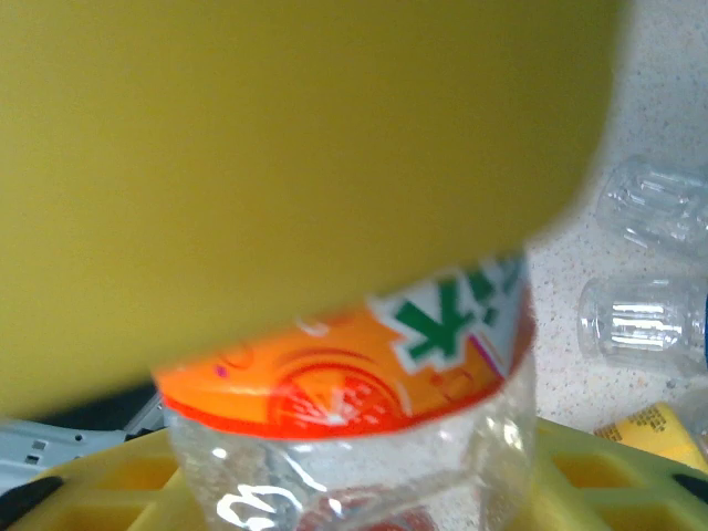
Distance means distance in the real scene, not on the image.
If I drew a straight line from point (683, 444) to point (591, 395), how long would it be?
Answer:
Roughly 98 millimetres
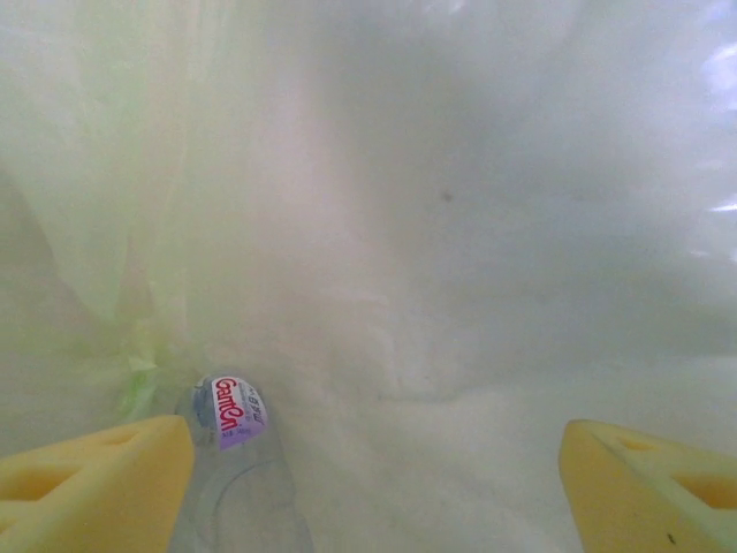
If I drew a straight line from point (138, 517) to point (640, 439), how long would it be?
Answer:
Roughly 89 millimetres
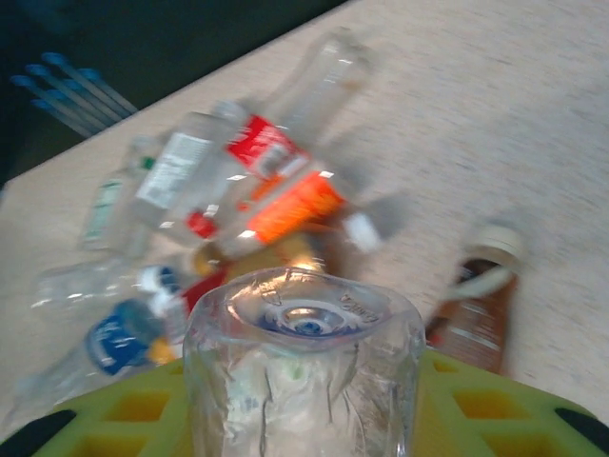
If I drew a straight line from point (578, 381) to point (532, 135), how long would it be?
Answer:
Roughly 175 millimetres
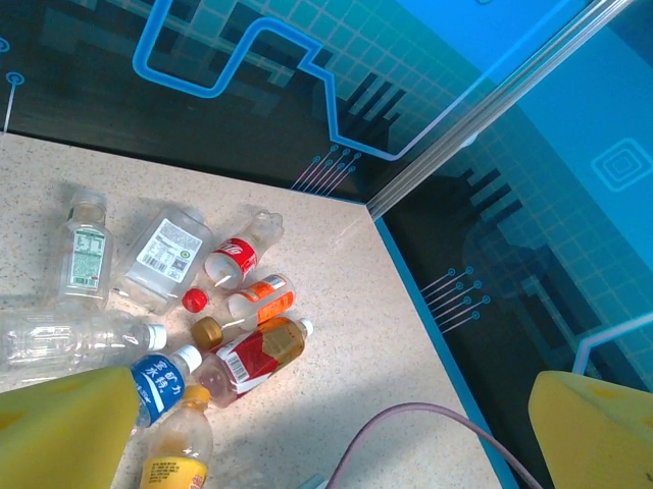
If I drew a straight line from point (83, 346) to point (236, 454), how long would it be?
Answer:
Roughly 218 millimetres
